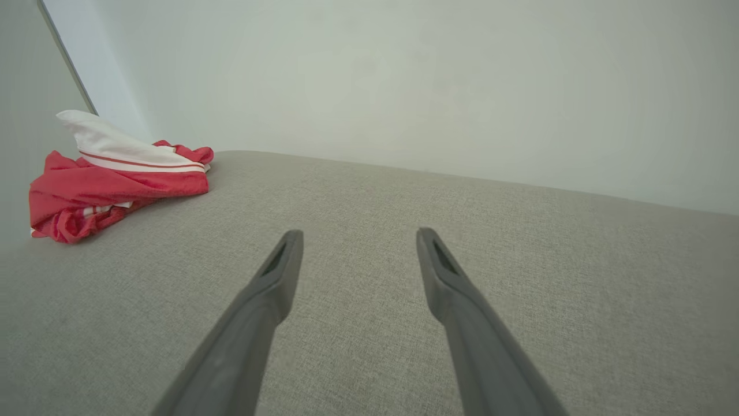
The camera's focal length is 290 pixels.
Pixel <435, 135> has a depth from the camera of 0.552 metres.
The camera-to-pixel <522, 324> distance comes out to 0.187 metres.
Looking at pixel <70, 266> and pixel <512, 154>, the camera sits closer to pixel <70, 266>.
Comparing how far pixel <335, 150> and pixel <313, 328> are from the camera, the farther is pixel <335, 150>.
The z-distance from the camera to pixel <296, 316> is 0.212 metres.
